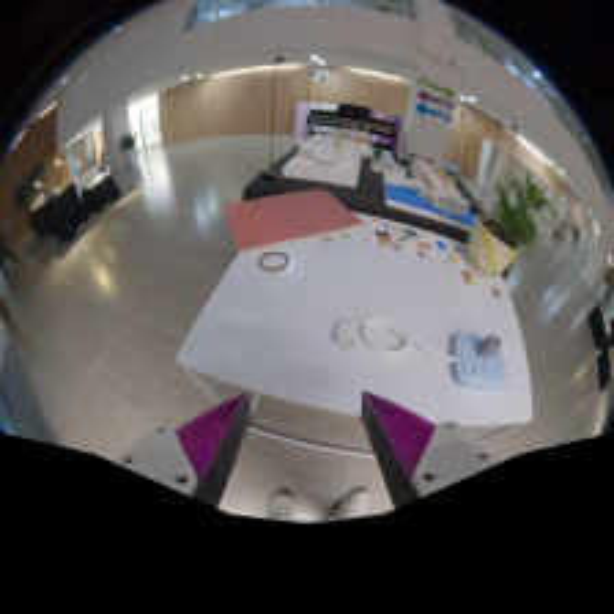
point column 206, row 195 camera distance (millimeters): 2407
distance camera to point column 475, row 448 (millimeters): 68
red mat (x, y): column 275, row 220
